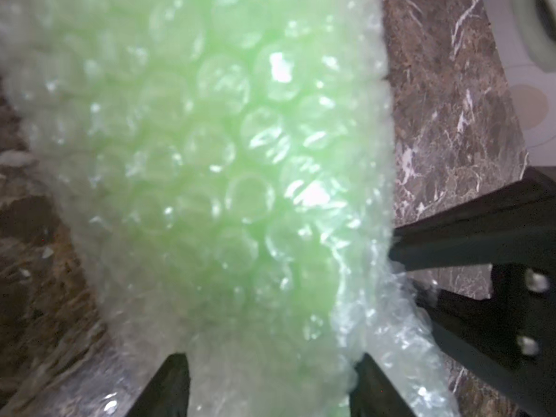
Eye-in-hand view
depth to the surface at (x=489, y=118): 0.310 m.
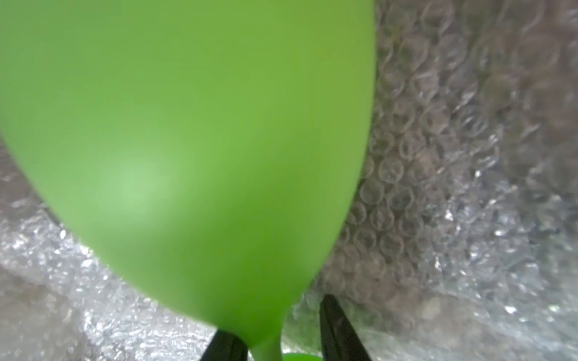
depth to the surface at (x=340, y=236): 0.107 m.
